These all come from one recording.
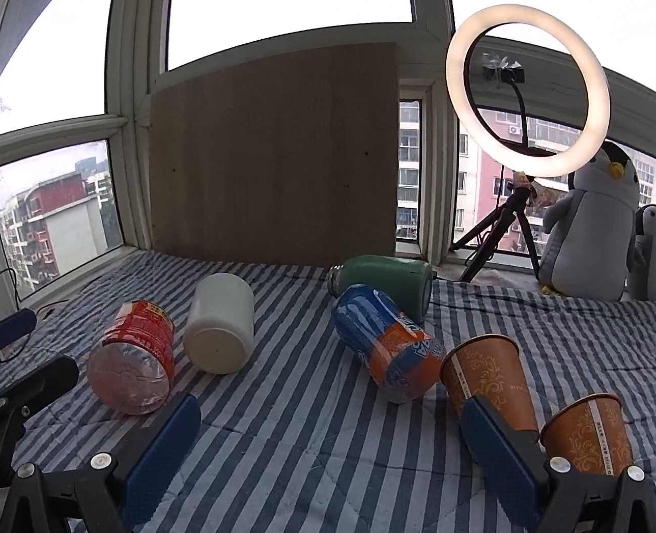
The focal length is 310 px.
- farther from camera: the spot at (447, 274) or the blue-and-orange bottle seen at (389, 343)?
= spot at (447, 274)
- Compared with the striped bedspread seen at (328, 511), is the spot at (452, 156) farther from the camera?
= Yes.
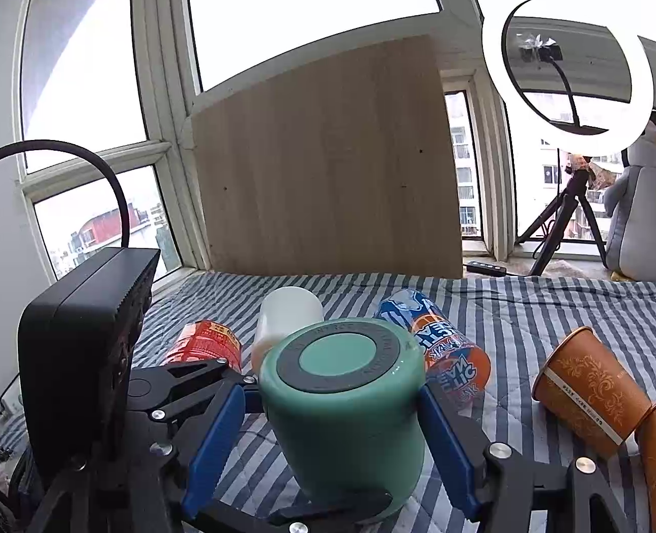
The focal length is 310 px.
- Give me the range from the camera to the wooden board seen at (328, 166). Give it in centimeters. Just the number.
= 53.0
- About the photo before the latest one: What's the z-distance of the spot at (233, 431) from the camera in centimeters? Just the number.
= 22.5
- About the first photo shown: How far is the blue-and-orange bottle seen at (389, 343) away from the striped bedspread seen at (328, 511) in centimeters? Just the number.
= 13.7
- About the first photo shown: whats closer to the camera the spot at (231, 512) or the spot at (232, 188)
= spot at (231, 512)
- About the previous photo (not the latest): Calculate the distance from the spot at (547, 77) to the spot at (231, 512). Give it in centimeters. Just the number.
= 68.6
